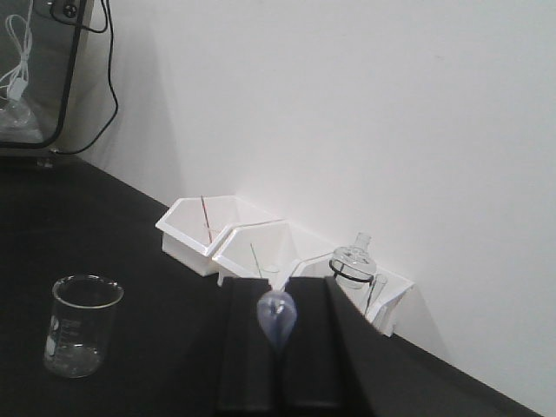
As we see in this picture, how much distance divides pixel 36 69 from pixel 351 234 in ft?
2.997

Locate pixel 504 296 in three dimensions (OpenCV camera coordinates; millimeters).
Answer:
(402, 179, 767)

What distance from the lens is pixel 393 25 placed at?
854 mm

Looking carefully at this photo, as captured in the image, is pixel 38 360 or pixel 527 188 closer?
pixel 38 360

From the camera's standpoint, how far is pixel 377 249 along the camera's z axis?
0.887m

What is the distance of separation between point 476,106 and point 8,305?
0.825 meters

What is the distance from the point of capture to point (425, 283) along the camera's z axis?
83.8 centimetres

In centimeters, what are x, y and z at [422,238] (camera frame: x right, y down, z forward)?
(28.2, 8.3, 83.7)

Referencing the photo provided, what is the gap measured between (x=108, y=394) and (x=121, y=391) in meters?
0.016

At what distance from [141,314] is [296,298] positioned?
2.087 ft

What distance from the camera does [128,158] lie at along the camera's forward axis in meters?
1.282

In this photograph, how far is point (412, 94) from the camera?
839mm

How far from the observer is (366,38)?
88.3 cm

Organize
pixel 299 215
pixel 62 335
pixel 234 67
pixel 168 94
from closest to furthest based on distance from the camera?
1. pixel 62 335
2. pixel 299 215
3. pixel 234 67
4. pixel 168 94

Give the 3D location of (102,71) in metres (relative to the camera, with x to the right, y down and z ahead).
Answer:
(-0.537, -0.381, 1.322)

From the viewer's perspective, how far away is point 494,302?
775mm

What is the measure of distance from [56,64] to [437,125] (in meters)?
0.978

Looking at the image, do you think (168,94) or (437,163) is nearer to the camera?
(437,163)

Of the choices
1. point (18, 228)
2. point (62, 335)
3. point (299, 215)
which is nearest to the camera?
point (62, 335)

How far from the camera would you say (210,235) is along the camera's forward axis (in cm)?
94.3

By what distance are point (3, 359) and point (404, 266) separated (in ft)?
2.219

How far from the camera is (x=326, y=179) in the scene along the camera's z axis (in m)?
0.940
